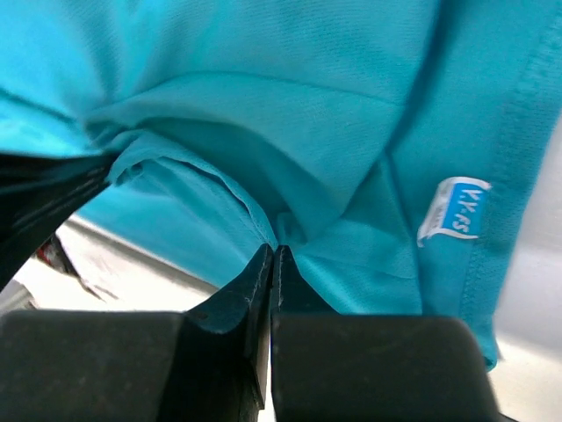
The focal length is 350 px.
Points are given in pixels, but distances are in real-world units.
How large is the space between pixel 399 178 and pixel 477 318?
0.073 meters

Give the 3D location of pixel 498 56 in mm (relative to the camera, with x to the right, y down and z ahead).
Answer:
(61, -44, 100)

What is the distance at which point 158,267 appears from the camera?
0.305m

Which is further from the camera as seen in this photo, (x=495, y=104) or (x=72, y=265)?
(x=72, y=265)

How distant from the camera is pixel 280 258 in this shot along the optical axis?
12.2 centimetres

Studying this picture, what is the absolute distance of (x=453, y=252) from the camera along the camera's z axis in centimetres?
13.9

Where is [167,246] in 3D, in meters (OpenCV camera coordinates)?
(-0.095, 0.030, 0.269)

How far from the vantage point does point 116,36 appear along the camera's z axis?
155mm

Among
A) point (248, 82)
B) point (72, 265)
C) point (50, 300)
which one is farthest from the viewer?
point (50, 300)

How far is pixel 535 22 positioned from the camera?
0.092 meters

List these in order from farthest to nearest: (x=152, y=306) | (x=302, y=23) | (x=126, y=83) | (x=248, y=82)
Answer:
(x=152, y=306), (x=126, y=83), (x=248, y=82), (x=302, y=23)

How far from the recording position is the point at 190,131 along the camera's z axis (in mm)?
169

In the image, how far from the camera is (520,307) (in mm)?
139

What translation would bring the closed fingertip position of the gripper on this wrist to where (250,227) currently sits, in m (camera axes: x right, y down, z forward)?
(-0.014, -0.009, 0.030)

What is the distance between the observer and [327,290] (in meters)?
0.179

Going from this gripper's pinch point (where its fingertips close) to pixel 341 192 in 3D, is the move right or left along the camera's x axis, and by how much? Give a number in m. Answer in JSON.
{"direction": "right", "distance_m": 0.027}

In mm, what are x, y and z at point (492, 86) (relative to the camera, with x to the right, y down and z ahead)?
(62, -37, 104)

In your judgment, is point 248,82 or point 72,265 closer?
point 248,82

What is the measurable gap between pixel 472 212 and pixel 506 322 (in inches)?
2.26

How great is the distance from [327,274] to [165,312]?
0.147 metres

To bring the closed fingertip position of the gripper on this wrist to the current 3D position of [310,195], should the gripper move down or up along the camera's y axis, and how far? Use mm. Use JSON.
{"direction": "up", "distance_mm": 25}

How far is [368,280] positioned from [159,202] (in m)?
0.154

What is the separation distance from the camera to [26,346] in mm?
32

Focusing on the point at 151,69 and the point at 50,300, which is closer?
the point at 151,69

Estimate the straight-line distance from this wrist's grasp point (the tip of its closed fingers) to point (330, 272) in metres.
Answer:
0.039

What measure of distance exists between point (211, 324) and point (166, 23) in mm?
123
